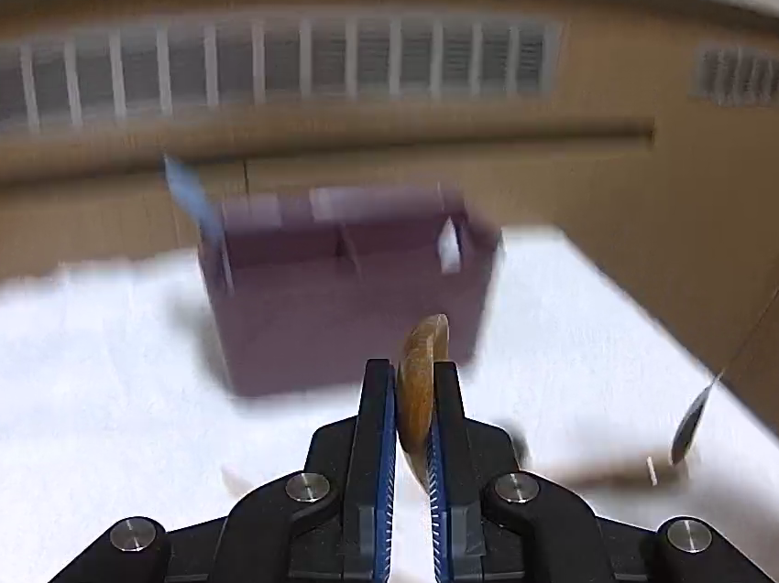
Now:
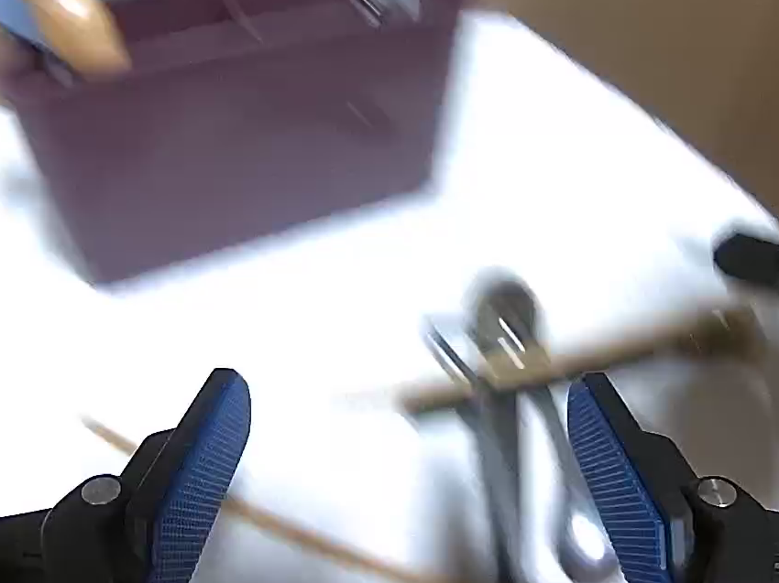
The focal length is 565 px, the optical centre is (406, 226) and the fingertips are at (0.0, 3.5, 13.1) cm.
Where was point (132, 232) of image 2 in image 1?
[270, 366]
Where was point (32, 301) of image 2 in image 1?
[191, 399]
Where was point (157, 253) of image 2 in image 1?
[286, 383]
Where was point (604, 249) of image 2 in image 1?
[588, 413]
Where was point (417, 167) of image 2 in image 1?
[464, 348]
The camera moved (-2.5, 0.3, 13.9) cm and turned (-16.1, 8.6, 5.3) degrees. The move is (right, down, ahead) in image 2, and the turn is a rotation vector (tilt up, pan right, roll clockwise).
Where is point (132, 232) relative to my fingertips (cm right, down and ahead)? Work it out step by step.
Match in image 1: (270, 366)
Lens distortion: too large to triangulate
Depth ≈ 20.8 cm
Right of the camera ≈ -11.0 cm
Down from the camera ≈ 0.3 cm
Offset = (right, down, depth) - fingertips = (-11.0, 0.3, 20.8) - (0.0, 3.5, 13.1) = (-11.0, -3.2, 7.7) cm
Between the fingers? no
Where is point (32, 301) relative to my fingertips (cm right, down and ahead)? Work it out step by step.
Match in image 1: (191, 399)
Lens distortion: too large to triangulate
Depth ≈ 20.8 cm
Right of the camera ≈ -16.5 cm
Down from the camera ≈ 3.3 cm
Offset = (right, down, depth) - fingertips = (-16.5, 3.3, 20.8) - (0.0, 3.5, 13.1) = (-16.5, -0.2, 7.7) cm
Between the fingers? no
